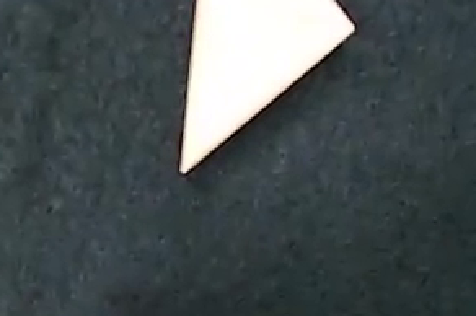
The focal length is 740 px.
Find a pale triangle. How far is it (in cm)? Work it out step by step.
Position in the image: (253, 18)
Opposite edges: (193, 21), (351, 35)
Size in the image = sqrt((351 - 193)**2 + (35 - 21)**2) = 159 px
Physical size ~ 2.5 cm
Distance = focal length * physical size / size in the image = 740 * 2.5 / 159 = 11.6 cm
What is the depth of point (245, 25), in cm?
11.5
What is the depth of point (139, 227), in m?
0.128
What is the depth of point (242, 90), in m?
0.117
